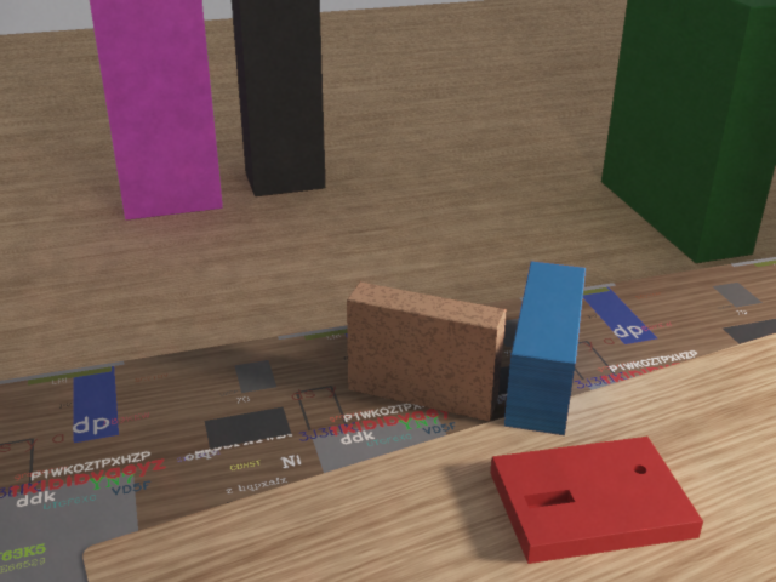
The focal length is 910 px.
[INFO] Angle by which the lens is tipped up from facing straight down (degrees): 58
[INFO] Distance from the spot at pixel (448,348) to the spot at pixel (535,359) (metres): 0.063
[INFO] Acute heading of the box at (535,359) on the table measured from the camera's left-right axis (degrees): 77
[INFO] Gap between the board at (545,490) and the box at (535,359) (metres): 0.026
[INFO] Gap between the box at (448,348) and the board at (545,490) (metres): 0.053
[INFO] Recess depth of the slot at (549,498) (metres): 0.010
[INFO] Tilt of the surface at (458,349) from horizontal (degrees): 90
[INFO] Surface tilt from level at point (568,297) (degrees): 0
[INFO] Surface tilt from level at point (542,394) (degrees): 90
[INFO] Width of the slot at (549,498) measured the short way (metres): 0.011
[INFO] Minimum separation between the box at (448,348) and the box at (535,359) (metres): 0.009
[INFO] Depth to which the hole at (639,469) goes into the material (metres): 0.005
